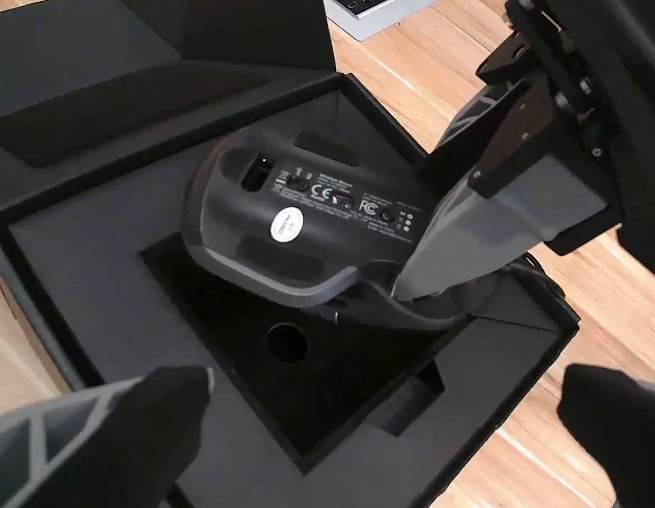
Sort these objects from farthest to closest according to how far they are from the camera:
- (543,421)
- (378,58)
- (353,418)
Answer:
(378,58) → (543,421) → (353,418)

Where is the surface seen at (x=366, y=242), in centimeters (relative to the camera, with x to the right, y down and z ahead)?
(1.4, -0.4, 19.7)

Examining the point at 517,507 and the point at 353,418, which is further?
the point at 517,507

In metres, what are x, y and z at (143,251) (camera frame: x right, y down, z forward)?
(-0.084, -0.001, 0.255)

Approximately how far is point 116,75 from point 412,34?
1.197ft

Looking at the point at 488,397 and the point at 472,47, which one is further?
the point at 472,47

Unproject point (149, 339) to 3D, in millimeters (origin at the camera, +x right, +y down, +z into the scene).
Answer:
(-75, 36, 235)

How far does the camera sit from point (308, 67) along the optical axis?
0.359 meters

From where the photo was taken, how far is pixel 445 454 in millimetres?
244

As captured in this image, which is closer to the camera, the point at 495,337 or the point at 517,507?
the point at 495,337

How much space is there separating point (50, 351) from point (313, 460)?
0.113m

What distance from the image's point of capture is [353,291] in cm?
20.1

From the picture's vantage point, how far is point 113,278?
0.800 feet

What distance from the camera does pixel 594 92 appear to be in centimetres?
12.8

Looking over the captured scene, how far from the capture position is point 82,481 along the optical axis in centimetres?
7.6

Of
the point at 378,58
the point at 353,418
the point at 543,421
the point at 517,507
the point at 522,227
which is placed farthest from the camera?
the point at 378,58

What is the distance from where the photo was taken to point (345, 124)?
33.1 cm

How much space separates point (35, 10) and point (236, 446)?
47.8cm

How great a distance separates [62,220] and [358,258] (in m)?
0.145

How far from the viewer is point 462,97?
0.619 meters

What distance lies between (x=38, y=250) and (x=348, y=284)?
0.471ft

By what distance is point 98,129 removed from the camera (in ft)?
0.995

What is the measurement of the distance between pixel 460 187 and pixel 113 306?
15.6 centimetres
